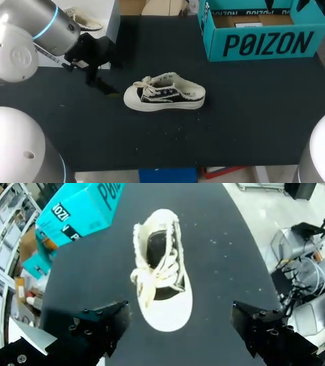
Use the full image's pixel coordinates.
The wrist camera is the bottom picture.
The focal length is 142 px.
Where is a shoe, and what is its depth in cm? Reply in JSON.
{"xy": [163, 272], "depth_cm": 20.6}
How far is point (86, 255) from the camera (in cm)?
36.1
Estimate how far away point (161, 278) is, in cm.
20.6
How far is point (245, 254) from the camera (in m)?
0.292
